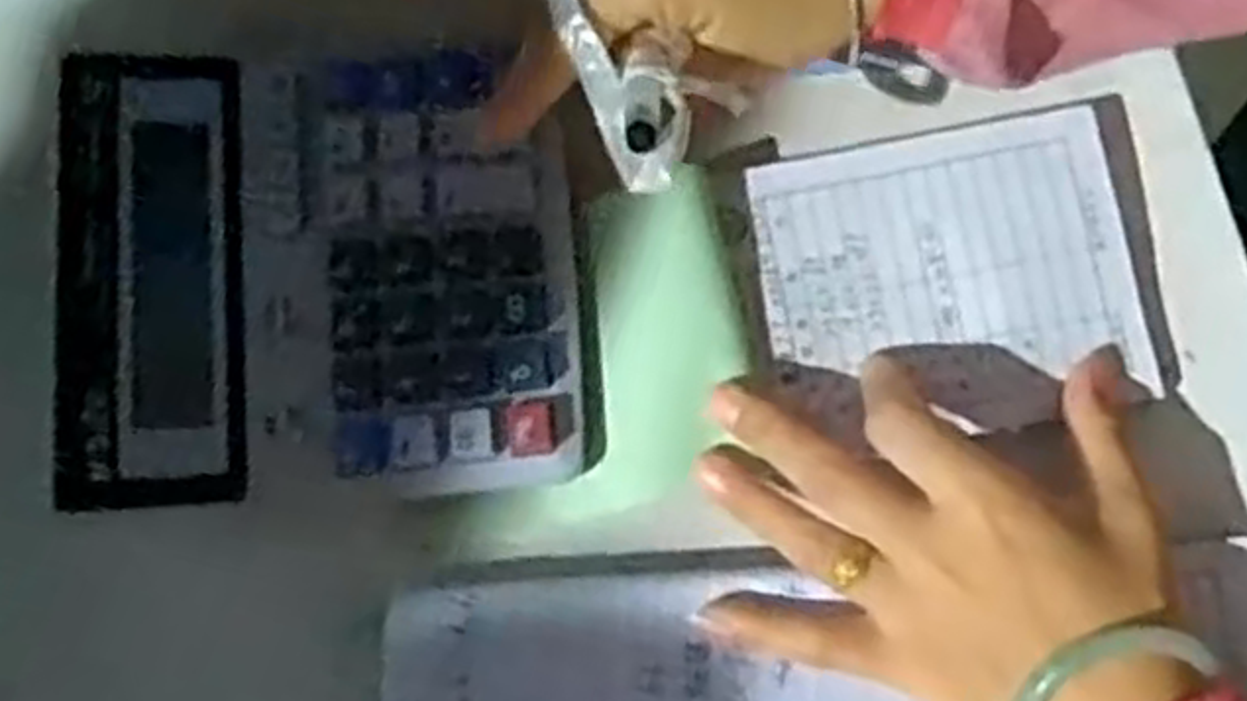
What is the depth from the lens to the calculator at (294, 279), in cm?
43.3
